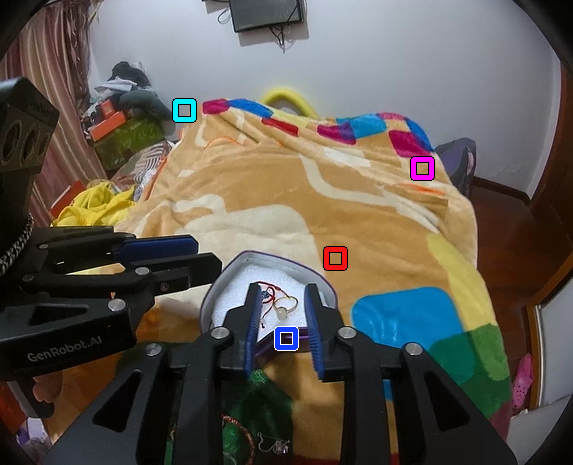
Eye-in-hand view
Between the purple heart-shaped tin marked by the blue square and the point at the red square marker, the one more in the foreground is the purple heart-shaped tin marked by the blue square.
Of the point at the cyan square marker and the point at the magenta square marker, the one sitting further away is the point at the cyan square marker.
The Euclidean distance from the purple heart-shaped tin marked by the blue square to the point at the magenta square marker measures fifty centimetres.
